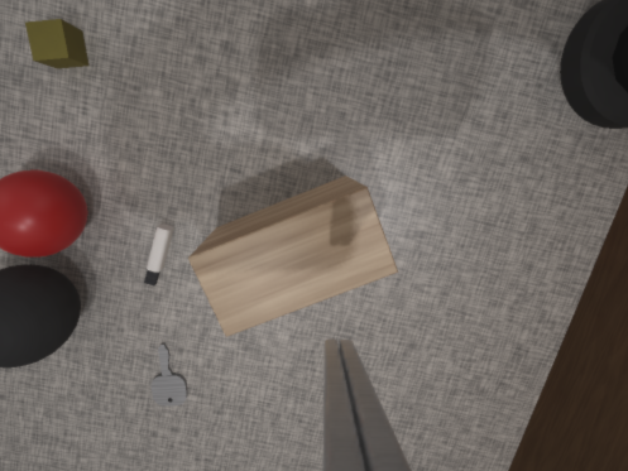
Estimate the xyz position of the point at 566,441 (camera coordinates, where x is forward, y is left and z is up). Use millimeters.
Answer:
(593, -394, -320)

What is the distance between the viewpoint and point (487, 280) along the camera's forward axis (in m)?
0.28

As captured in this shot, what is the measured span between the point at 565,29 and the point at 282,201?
0.735 ft

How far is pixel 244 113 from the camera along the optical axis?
233 mm

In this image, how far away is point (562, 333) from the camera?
0.29 m

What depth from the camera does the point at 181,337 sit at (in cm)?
27.4

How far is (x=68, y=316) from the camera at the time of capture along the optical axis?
22.4 cm

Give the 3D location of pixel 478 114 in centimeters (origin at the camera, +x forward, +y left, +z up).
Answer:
(24.5, -11.4, 8.7)

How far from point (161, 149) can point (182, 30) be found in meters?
0.08

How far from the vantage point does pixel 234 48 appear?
222mm

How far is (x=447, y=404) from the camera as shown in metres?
0.30

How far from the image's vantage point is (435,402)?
0.30 m

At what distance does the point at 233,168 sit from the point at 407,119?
129mm

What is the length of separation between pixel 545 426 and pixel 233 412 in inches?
23.49
